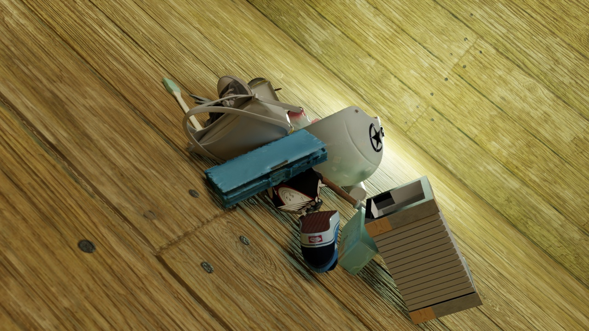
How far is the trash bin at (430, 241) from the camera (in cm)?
90.0
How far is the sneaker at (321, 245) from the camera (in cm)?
84.9
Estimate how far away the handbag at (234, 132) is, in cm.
82.7
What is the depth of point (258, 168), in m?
0.788
